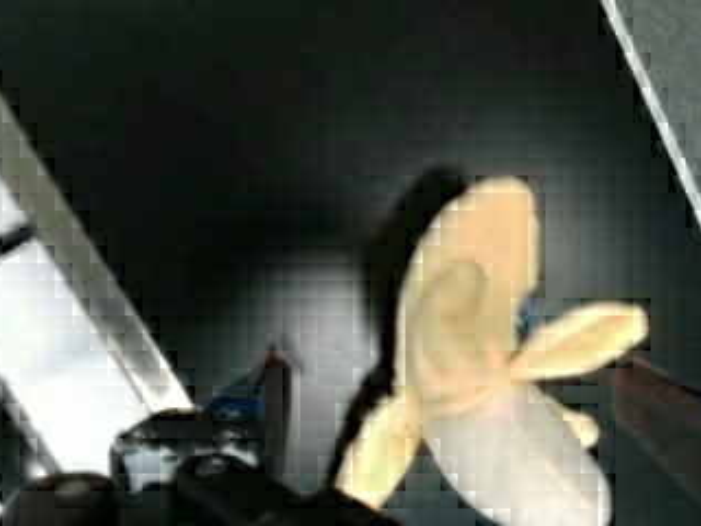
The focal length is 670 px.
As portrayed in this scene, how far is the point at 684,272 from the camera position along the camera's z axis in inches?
15.54

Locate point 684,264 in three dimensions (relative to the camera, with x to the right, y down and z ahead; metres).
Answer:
(0.190, 0.001, 0.395)

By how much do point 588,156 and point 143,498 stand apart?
1.138ft

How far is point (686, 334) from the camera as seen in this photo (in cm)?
39.7

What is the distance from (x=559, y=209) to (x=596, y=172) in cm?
3.0

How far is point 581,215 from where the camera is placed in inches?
15.46

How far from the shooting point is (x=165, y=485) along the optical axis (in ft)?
0.347

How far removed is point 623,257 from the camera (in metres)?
0.394

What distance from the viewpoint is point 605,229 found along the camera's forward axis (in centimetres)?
39.3

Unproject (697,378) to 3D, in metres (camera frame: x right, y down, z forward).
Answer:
(0.199, 0.066, 0.399)

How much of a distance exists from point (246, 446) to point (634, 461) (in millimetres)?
341

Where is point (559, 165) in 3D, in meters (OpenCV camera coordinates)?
(0.119, -0.056, 0.391)

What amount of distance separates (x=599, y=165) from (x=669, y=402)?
26.5 cm

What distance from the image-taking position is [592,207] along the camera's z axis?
0.393m

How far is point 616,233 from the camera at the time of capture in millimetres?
394

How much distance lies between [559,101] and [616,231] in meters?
0.080

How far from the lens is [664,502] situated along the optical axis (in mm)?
390
